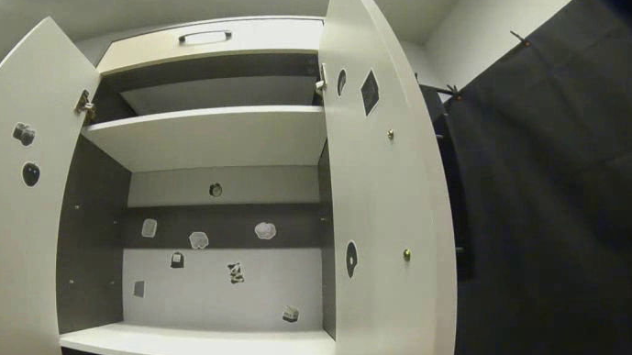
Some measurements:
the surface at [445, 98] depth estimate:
118.7 cm
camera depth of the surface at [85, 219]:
44.7 cm
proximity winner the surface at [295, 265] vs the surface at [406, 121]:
the surface at [406, 121]
